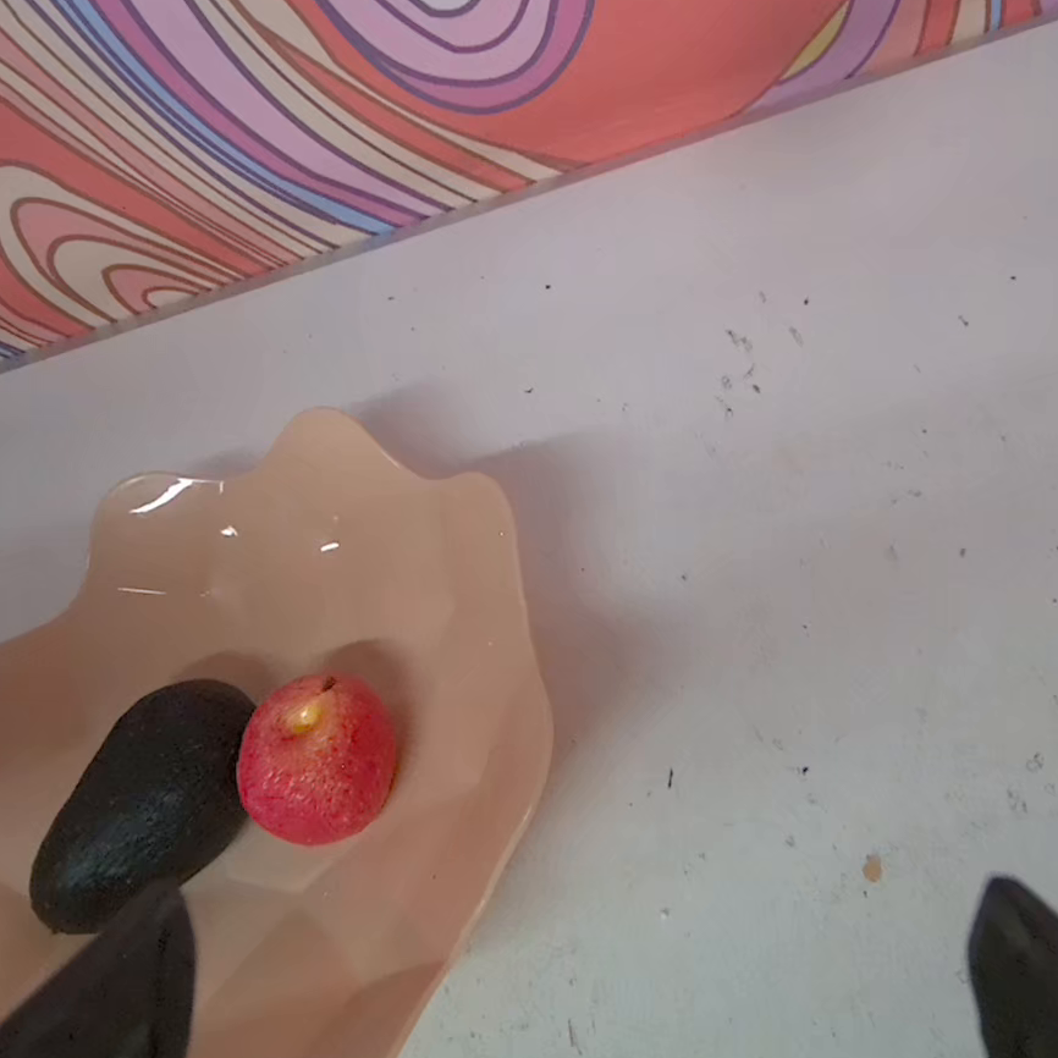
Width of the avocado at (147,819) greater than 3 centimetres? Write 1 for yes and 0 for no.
1
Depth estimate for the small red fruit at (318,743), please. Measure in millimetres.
303 millimetres
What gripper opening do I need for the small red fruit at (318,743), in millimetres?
57 millimetres
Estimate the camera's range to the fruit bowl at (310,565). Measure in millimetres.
380 millimetres
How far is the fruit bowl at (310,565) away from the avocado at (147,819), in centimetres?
11.6 centimetres
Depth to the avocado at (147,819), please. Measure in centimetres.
30.2 centimetres
